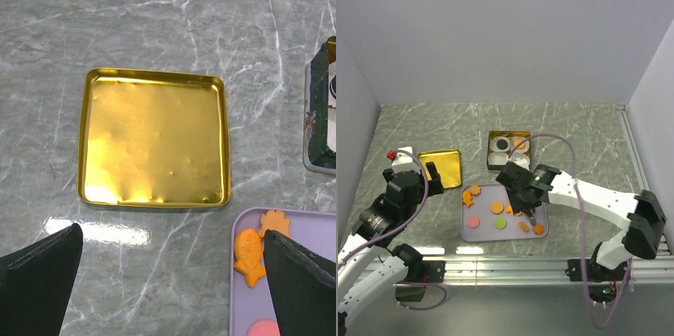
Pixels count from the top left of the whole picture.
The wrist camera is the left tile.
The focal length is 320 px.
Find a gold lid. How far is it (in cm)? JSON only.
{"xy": [153, 137], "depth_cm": 39.0}
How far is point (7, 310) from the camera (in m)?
0.088
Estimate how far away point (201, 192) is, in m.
0.379
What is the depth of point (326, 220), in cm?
39.1
